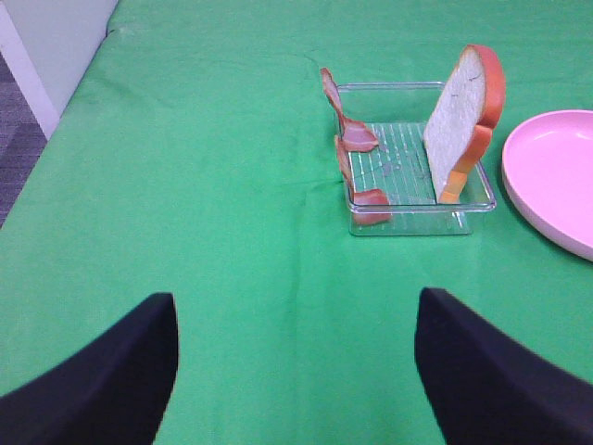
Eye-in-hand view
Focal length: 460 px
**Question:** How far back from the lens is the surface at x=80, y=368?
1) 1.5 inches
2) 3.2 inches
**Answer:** 2

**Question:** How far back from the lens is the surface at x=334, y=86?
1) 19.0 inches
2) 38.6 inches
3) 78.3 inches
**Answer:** 1

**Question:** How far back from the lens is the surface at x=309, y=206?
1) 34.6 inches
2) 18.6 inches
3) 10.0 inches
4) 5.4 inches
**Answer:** 2

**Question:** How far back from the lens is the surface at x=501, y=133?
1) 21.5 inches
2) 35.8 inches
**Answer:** 1

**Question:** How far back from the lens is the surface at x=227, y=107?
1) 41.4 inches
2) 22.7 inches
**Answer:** 2

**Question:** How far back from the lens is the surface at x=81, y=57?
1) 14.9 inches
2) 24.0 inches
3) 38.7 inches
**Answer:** 2

